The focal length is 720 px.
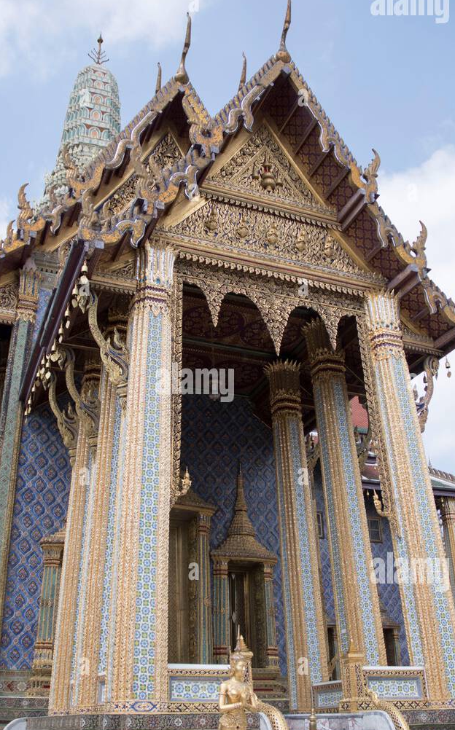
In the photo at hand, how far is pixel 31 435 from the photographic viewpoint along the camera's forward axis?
954 centimetres

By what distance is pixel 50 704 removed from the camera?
23.7 ft

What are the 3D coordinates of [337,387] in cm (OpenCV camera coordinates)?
(136, 28, 897)

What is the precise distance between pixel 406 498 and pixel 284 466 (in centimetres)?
246

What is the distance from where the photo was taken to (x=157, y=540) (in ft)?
18.8

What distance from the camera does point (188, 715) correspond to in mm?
5183

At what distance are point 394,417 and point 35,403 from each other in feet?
15.8

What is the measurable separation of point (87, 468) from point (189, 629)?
269cm

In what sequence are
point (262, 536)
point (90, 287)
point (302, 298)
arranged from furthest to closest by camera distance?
point (262, 536)
point (302, 298)
point (90, 287)

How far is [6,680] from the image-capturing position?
8.14m

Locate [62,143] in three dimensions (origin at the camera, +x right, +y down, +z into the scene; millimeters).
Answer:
(-5776, -7703, 25371)

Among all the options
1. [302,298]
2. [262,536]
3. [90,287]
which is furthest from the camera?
[262,536]

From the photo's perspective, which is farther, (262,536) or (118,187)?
(262,536)

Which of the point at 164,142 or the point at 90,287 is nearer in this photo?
the point at 90,287

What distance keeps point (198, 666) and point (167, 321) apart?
120 inches

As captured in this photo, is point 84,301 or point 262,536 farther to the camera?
point 262,536

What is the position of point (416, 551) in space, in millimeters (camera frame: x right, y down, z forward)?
(1784, 1764, 6729)

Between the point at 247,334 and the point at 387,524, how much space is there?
25.2 ft

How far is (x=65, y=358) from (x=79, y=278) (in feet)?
4.98

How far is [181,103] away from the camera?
29.0ft

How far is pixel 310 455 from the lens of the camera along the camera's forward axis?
9.64m

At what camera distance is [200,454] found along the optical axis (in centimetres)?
991

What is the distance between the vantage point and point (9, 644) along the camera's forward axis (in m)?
8.39
